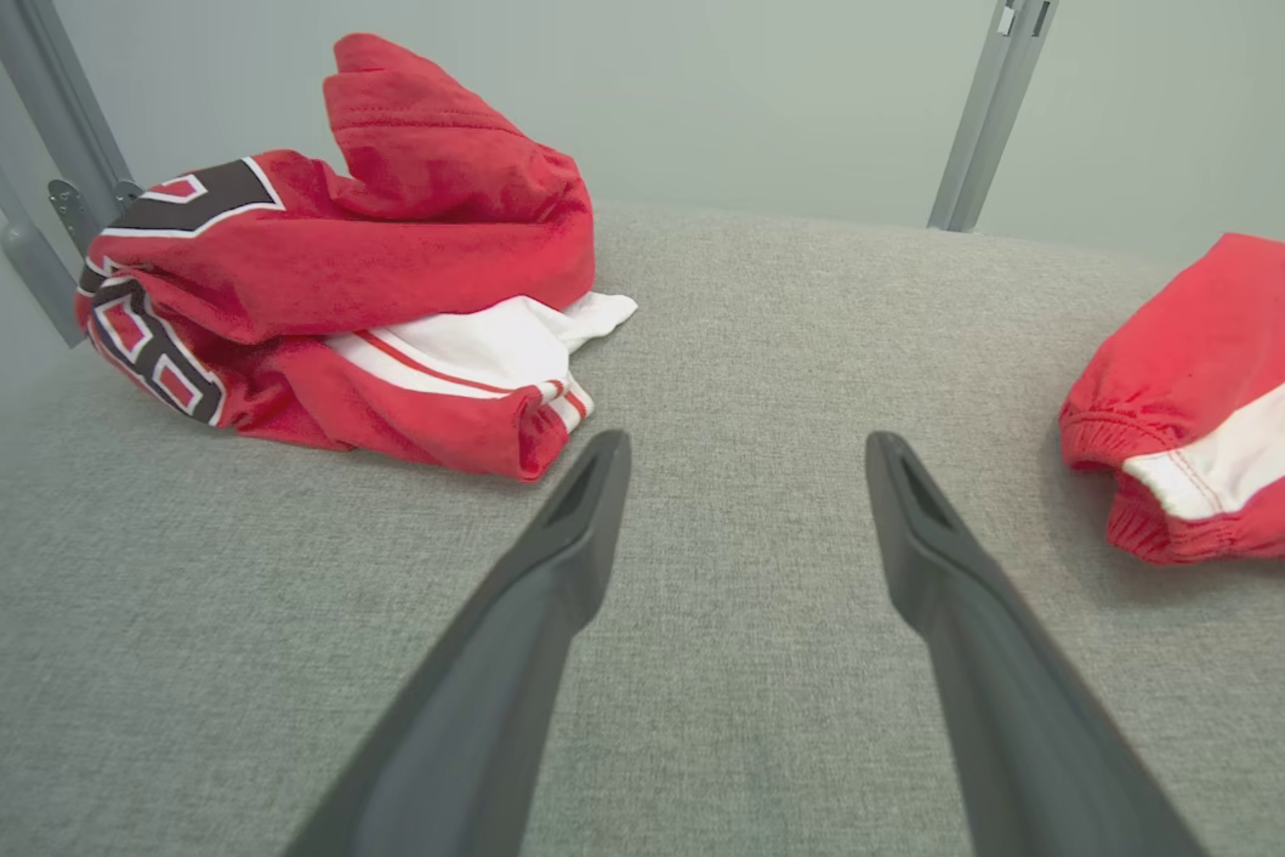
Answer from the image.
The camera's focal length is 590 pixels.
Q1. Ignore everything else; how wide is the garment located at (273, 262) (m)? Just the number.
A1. 0.150

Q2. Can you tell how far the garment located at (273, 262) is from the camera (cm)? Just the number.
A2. 18.6

